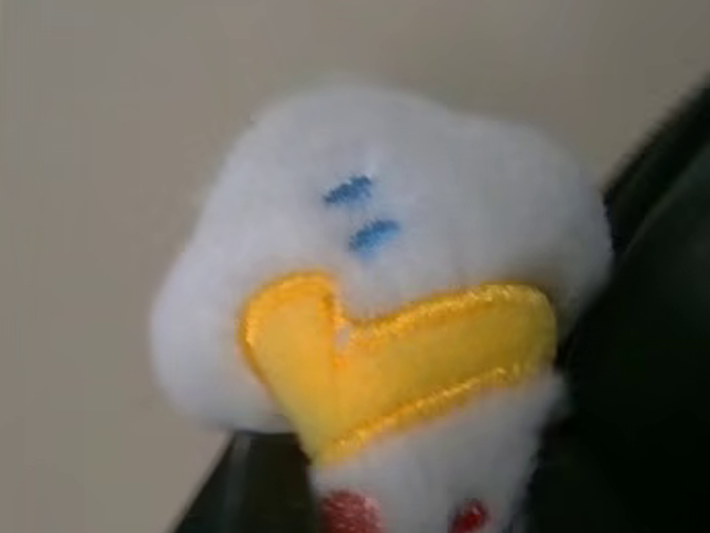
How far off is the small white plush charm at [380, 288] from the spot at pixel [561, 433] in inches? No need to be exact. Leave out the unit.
1

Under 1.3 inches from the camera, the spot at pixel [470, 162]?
Nope.

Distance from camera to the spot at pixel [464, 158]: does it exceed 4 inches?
Nope.

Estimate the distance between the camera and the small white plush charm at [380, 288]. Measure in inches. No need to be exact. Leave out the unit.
3

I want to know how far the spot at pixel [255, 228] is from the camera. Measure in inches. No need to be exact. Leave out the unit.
3

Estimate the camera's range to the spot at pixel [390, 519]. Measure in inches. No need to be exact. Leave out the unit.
3

